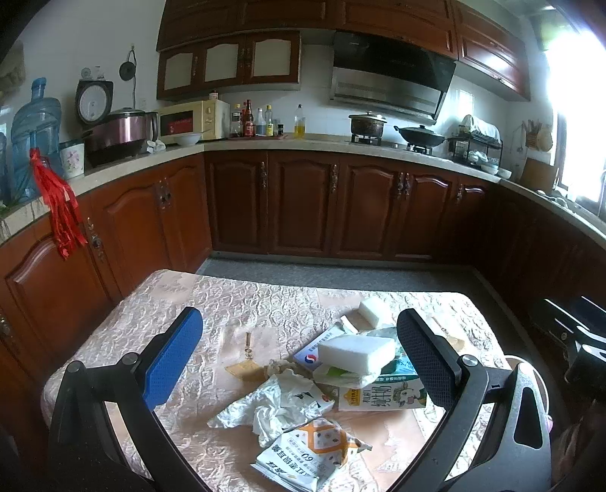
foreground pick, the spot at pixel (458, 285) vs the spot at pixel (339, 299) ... The spot at pixel (339, 299).
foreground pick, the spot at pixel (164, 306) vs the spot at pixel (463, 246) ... The spot at pixel (164, 306).
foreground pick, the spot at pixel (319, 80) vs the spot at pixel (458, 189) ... The spot at pixel (458, 189).
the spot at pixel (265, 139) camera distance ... 1.23 meters.
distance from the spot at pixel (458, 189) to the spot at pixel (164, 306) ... 1.63 meters.
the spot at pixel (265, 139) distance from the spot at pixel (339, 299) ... 1.08 meters.
